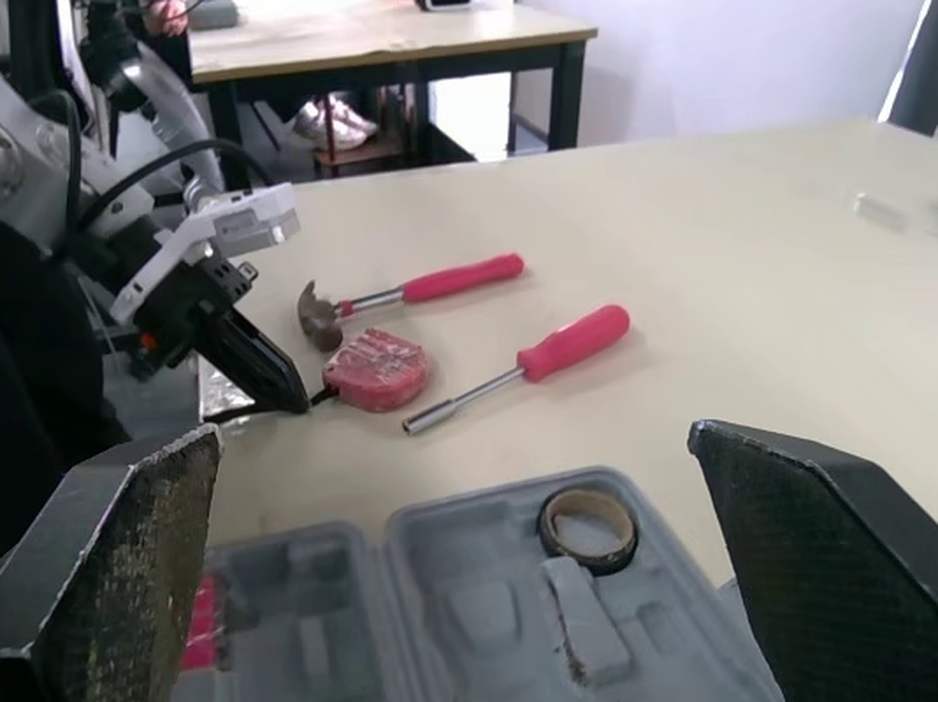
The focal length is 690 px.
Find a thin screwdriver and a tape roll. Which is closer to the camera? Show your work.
Thin screwdriver: pixel (591, 334), depth ≈ 42.3 cm
Tape roll: pixel (603, 508), depth ≈ 31.0 cm
Compare the depths: 31.0 < 42.3
Answer: tape roll
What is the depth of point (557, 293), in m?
0.503
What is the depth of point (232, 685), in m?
0.247
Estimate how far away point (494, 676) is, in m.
0.248
